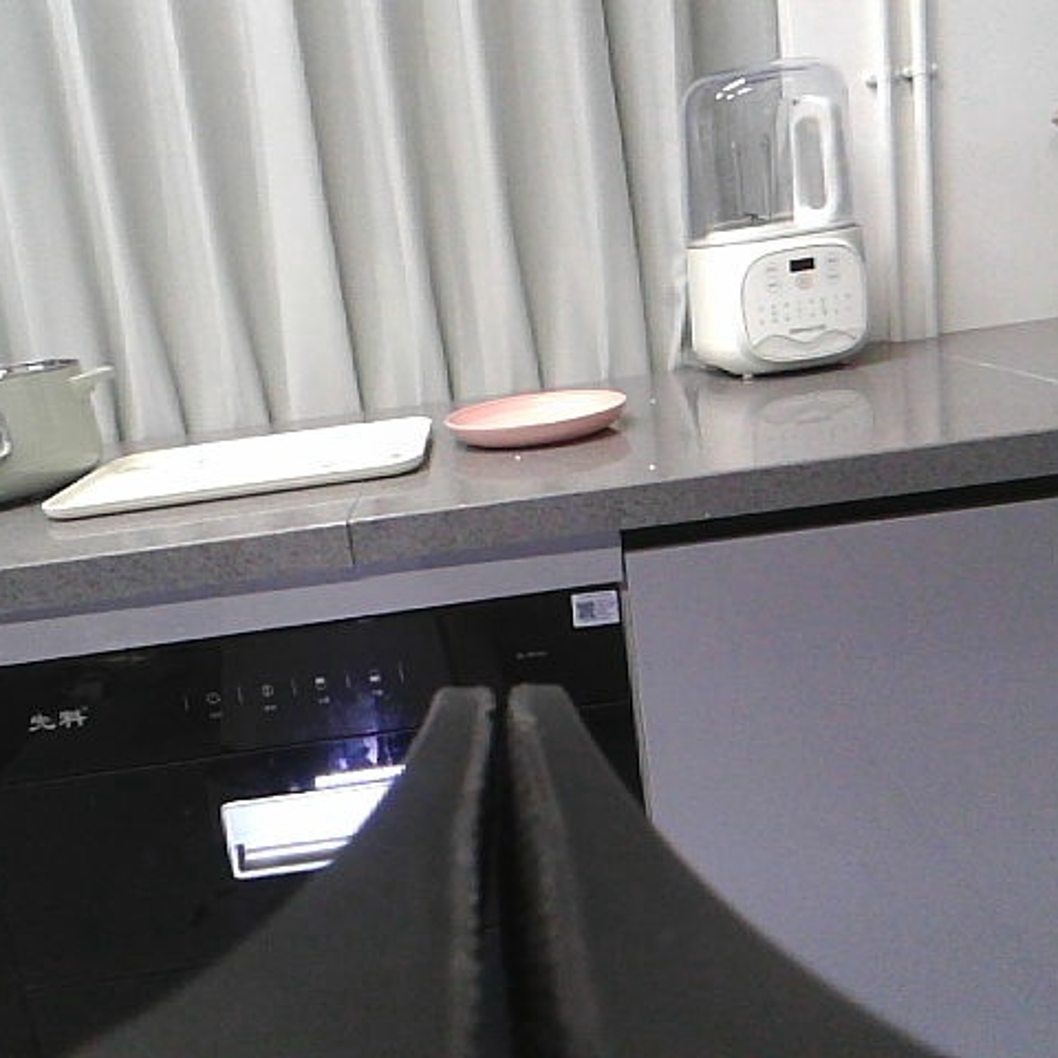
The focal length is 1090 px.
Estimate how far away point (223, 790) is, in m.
0.990
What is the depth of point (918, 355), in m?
1.369
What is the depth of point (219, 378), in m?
1.539
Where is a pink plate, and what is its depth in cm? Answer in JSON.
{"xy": [583, 417], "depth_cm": 110.1}
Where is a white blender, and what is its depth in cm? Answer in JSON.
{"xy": [774, 232], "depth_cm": 132.3}
